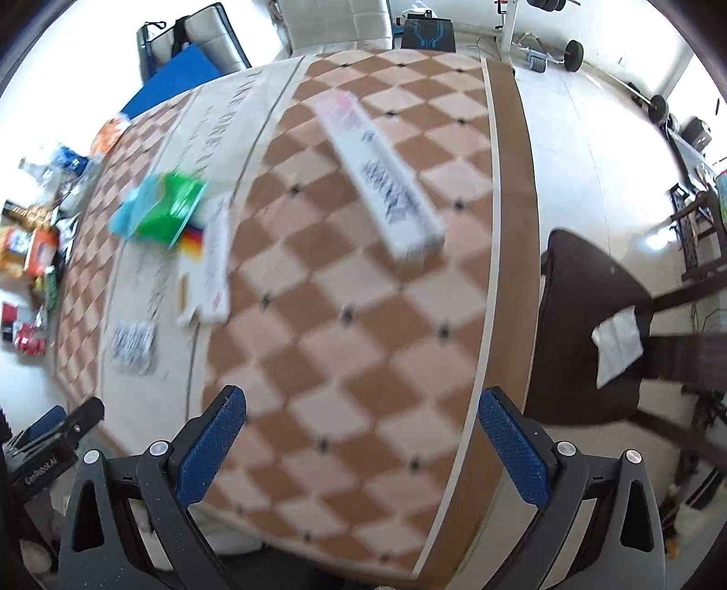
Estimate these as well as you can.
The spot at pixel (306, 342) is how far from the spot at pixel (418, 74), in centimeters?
Approx. 36.6cm
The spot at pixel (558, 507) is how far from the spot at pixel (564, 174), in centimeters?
Approx. 140.0cm
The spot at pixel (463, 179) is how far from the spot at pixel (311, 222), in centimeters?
Approx. 15.7cm
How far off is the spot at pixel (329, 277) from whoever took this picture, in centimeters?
Approx. 25.3cm
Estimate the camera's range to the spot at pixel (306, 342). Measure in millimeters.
Approx. 250mm
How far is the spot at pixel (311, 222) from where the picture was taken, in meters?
Approx. 0.264m
